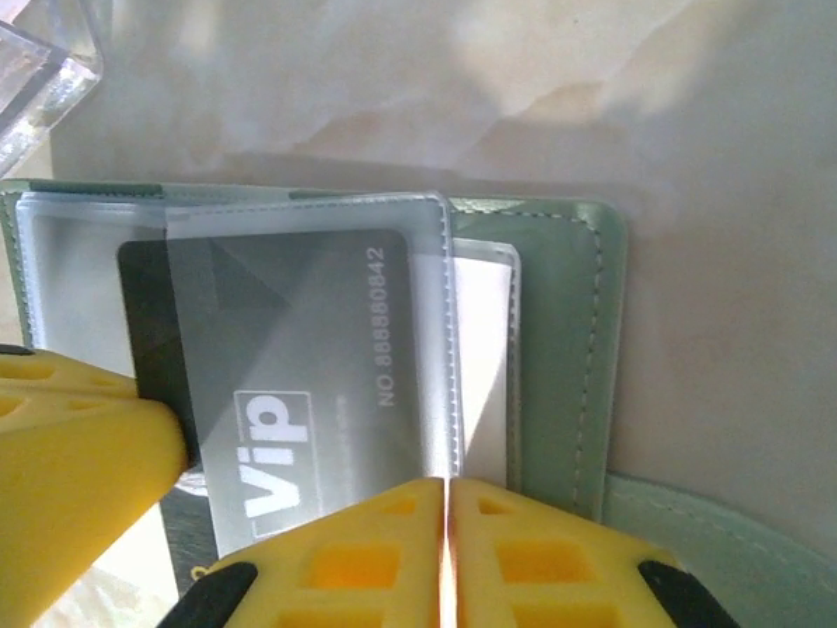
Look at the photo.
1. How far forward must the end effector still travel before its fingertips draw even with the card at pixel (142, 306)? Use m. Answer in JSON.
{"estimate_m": 0.021}
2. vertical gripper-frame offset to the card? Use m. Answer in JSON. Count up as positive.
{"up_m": 0.028}
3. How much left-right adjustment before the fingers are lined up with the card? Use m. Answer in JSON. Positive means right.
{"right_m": -0.056}
